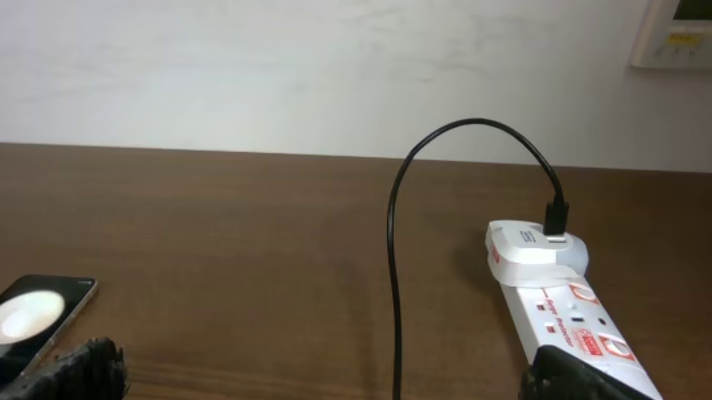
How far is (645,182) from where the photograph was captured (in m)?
0.589

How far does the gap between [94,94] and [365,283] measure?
486mm

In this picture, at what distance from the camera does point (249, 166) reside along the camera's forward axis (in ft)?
1.905

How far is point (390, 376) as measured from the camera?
0.295 metres

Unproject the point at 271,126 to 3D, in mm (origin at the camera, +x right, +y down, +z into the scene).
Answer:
(-121, -105, 604)

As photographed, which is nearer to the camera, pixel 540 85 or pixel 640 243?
pixel 640 243

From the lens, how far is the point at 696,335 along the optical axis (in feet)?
1.135

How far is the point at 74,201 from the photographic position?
0.482 m

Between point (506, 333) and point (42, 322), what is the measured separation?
14.02 inches

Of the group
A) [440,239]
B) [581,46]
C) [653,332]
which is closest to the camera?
[653,332]

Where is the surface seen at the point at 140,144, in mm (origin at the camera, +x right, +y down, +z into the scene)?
(-322, -83, 620)

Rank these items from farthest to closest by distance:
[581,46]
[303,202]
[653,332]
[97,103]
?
[97,103] → [581,46] → [303,202] → [653,332]

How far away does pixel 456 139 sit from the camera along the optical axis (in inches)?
24.10

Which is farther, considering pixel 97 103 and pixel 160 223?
pixel 97 103

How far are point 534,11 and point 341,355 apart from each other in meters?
0.463

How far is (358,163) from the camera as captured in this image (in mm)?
608

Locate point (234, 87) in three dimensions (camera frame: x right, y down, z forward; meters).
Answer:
(-0.167, -0.154, 0.579)

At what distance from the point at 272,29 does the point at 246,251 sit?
299 mm

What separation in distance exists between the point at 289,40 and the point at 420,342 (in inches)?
16.08

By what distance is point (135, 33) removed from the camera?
0.547 metres

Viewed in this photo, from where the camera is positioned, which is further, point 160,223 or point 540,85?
point 540,85

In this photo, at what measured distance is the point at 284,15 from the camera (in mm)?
536

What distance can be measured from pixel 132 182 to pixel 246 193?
0.499ft
